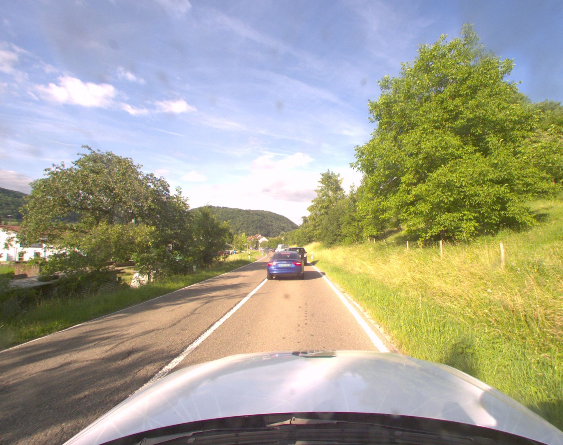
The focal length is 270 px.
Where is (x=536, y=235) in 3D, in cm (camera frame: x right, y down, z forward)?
(1087, 50, 1048)

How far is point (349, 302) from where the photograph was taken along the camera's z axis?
24.0 ft

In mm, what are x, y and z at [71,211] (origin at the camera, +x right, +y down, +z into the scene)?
(-9858, -426, 14210)

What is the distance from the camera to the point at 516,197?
11921 millimetres

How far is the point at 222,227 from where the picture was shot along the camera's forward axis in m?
23.1

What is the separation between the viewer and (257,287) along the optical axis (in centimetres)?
1060

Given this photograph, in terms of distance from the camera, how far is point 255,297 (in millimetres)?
8514

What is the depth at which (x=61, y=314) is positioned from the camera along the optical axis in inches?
260

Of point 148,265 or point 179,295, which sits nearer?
point 179,295

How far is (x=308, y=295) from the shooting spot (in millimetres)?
8613

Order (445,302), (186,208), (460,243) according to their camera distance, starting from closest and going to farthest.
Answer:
(445,302)
(460,243)
(186,208)

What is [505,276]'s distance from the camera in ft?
20.4

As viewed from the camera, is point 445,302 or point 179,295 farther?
point 179,295

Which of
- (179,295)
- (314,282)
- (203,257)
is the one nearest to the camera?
(179,295)

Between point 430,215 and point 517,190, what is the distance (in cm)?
481

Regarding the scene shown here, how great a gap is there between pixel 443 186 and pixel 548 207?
10.1m

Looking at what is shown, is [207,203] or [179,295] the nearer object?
[179,295]

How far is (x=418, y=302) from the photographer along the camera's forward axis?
6.02 metres

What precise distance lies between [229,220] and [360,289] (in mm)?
16565

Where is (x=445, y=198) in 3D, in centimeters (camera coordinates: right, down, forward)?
(794, -116, 1251)

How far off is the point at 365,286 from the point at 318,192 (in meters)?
40.5

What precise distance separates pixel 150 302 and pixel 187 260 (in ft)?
40.1

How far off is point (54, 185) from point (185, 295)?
8536mm
